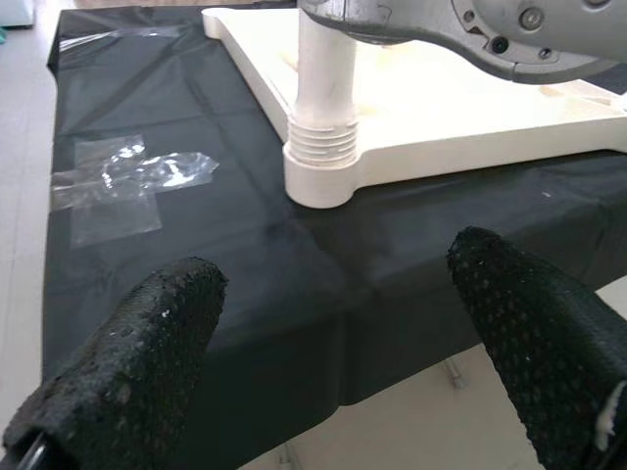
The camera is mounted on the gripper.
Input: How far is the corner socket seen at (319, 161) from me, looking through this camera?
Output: 291 millimeters
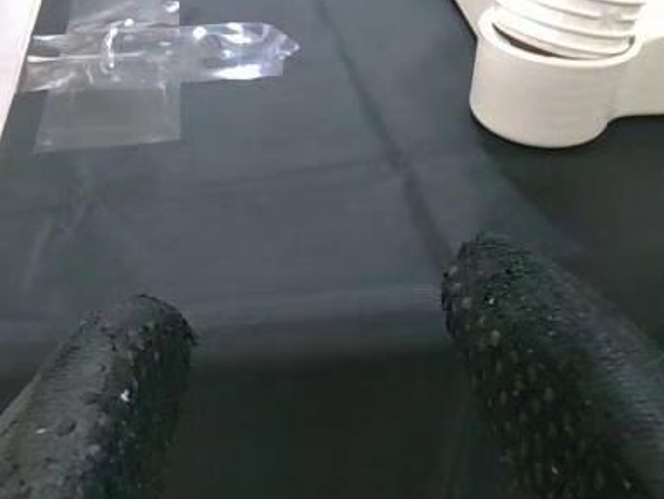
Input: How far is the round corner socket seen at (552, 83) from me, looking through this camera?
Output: 263 millimeters
